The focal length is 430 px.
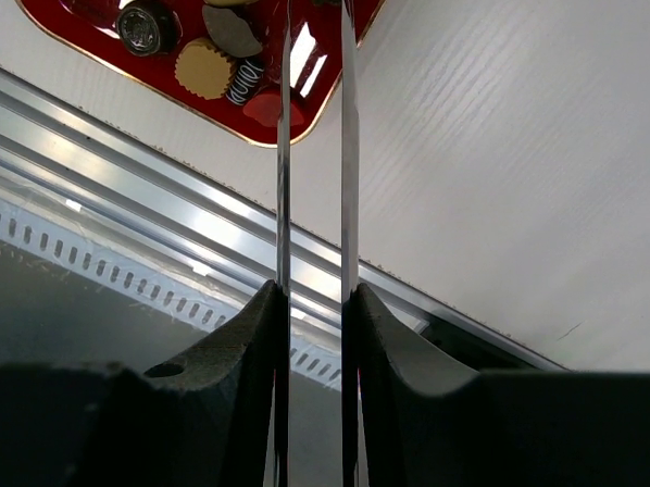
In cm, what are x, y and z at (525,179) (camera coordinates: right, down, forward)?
(12.2, -3.9, 25.7)

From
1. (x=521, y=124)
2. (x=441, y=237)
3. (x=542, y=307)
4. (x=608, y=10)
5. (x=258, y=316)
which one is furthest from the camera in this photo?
(x=542, y=307)

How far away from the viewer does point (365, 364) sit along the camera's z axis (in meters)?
0.096

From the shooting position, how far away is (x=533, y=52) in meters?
0.217

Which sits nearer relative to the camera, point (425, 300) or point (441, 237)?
point (441, 237)

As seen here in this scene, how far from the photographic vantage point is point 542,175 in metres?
0.255

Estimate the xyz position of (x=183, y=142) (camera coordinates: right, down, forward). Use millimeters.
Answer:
(-88, -62, 262)

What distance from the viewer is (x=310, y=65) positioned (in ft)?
0.736

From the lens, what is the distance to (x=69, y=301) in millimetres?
347

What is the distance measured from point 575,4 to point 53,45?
0.276 m

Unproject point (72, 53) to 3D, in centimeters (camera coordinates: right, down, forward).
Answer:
(-14.2, -10.7, 23.6)

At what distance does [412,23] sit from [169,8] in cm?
12.6

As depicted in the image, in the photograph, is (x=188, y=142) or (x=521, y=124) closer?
(x=521, y=124)

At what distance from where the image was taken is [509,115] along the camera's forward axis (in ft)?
0.776

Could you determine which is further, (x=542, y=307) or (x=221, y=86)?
(x=542, y=307)

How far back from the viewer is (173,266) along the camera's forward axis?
318 millimetres

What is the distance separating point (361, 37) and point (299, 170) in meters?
0.089

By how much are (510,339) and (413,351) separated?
0.283m

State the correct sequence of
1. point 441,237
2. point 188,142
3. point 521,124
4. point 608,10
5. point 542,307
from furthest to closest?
point 542,307 → point 441,237 → point 188,142 → point 521,124 → point 608,10

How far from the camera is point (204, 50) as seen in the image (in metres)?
0.210

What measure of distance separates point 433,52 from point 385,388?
20.3cm

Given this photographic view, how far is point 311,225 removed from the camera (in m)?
0.289

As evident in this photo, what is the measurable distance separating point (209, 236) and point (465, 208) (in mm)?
175
